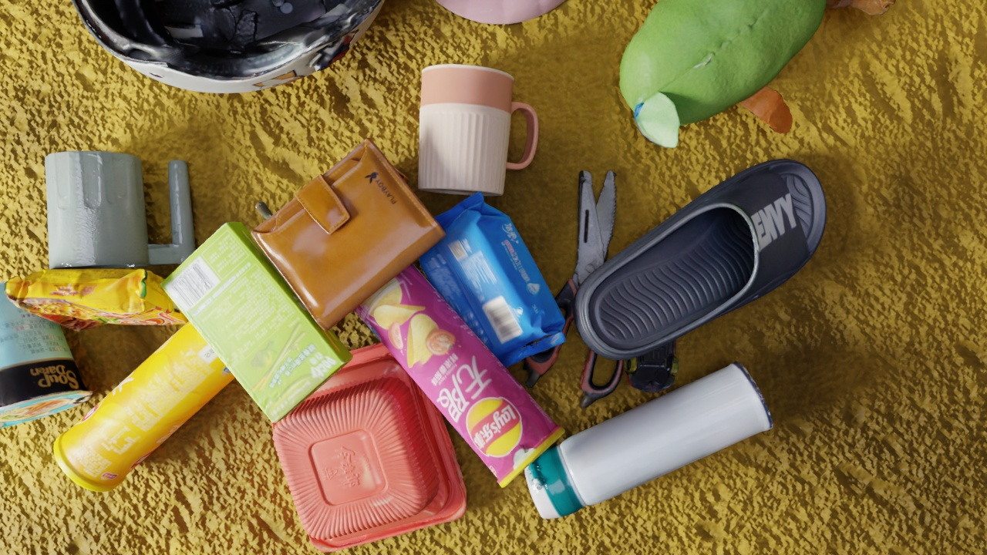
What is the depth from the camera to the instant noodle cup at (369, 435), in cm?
65.3
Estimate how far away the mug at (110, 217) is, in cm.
66.5
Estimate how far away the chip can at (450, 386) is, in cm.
61.5
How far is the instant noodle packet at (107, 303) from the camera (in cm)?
64.4
